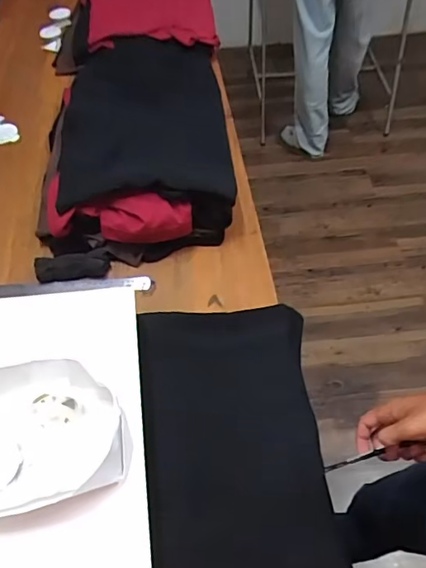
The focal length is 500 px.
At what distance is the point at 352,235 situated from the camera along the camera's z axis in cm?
211.0

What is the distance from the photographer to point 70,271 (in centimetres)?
89.5

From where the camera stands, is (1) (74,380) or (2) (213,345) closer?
(1) (74,380)

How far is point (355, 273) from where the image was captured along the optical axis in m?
1.980

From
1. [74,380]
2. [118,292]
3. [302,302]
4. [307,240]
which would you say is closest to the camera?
[74,380]

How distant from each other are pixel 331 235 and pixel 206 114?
1082 mm

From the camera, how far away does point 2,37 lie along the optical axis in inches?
56.49

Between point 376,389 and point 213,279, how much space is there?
96.9 centimetres

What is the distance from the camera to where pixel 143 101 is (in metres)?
1.180

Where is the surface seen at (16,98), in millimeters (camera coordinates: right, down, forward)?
(-453, -417, 1243)

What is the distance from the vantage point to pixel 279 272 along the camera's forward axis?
6.361 feet

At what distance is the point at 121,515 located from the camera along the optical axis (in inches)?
18.63

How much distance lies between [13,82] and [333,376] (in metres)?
1.241

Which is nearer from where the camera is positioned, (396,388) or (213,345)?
(213,345)

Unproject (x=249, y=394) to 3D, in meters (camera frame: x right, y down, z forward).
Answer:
(0.055, 0.165, 0.722)

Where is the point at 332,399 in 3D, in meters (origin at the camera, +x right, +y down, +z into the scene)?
(0.396, 0.383, 1.600)

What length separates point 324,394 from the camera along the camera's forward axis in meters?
1.614

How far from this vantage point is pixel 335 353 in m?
1.715

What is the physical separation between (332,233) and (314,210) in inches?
5.61

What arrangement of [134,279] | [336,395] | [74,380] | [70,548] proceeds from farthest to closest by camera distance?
[336,395] → [134,279] → [74,380] → [70,548]

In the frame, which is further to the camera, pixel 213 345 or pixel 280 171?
pixel 280 171

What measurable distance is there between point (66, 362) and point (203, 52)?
102.5 cm

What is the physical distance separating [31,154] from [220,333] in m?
0.631
